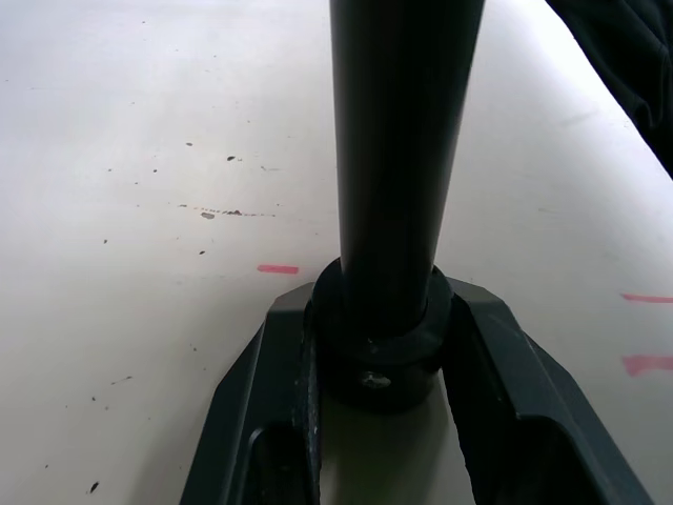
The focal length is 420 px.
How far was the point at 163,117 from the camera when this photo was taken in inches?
6.22

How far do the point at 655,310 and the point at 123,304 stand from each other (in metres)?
0.138

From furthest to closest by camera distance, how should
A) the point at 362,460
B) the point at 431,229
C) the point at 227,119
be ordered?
1. the point at 227,119
2. the point at 362,460
3. the point at 431,229

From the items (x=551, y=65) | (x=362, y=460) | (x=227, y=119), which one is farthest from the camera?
(x=551, y=65)

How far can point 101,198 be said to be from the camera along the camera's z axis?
131 mm

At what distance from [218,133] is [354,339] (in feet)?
0.357

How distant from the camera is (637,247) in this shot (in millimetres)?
121

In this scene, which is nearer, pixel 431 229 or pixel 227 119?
pixel 431 229

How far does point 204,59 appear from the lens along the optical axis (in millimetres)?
188

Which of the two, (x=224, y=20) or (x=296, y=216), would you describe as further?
(x=224, y=20)

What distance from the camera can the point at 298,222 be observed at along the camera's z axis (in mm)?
126

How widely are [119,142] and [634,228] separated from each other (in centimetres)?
17.4

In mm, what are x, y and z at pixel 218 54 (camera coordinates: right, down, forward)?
(-56, -91, 192)

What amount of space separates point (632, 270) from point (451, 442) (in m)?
0.074

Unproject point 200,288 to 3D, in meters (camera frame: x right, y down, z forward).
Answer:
(-0.037, 0.010, 0.110)

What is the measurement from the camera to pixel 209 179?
137 millimetres

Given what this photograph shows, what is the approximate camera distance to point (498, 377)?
6.2 centimetres

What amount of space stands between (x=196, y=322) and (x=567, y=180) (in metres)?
0.126

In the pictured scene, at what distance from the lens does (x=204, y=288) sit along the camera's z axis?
11.0 centimetres

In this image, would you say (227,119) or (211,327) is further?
(227,119)

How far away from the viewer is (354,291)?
7.1 centimetres

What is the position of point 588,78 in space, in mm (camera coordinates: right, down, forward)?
(116, -81, 194)
